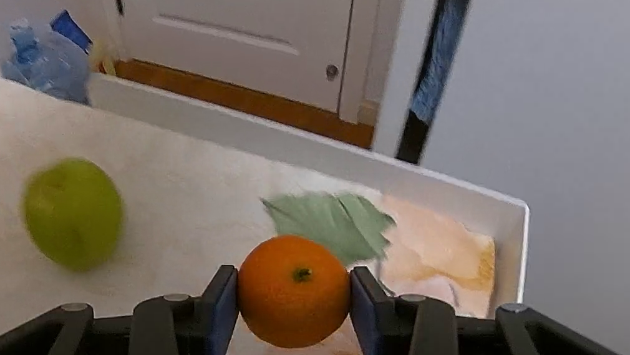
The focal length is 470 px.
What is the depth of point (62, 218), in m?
0.194
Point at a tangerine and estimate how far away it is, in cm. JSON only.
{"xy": [292, 291], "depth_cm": 12.5}
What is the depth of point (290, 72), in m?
1.347
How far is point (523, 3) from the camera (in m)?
0.214
